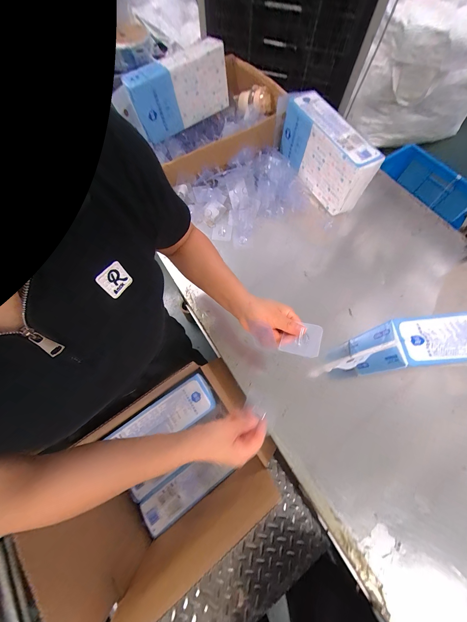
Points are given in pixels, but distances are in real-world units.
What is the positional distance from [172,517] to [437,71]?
8.536 ft

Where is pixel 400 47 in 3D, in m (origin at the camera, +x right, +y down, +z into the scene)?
(0.885, -1.398, 1.197)

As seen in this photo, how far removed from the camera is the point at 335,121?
0.582m

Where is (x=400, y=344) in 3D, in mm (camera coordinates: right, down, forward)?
(297, 60, 400)

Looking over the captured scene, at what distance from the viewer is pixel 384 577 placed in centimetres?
40.2

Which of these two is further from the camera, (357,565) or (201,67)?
(201,67)

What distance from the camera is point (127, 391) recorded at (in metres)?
0.377

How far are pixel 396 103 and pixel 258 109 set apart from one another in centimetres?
150.9

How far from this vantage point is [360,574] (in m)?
0.404

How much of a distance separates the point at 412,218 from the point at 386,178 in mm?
168

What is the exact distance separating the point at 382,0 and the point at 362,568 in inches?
47.94

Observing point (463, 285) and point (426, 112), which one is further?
point (426, 112)

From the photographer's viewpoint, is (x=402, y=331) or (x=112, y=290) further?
(x=402, y=331)

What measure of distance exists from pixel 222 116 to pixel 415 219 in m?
0.770

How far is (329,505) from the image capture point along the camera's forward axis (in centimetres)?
43.8

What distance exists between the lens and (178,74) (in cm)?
65.3

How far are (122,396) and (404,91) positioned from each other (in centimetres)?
231.9

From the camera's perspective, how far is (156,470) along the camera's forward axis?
30.6cm

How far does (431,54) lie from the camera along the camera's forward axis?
4.232ft

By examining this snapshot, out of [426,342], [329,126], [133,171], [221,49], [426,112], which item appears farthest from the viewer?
[426,112]

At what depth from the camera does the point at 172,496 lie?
58.7 centimetres

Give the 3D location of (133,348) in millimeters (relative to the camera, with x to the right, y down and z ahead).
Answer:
(-149, 56, 339)

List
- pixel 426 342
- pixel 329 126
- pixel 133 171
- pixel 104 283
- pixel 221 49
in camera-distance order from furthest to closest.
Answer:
pixel 221 49 > pixel 329 126 > pixel 426 342 > pixel 133 171 > pixel 104 283
